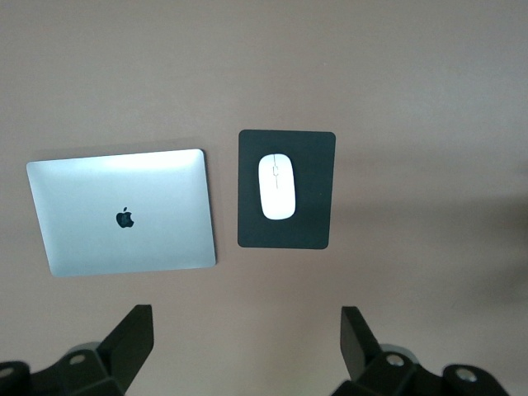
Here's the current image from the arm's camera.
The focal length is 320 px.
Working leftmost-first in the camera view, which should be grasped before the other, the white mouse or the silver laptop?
the silver laptop
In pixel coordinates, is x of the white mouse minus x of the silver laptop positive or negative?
positive
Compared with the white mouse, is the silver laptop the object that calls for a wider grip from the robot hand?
yes
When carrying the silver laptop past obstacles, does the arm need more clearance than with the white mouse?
yes
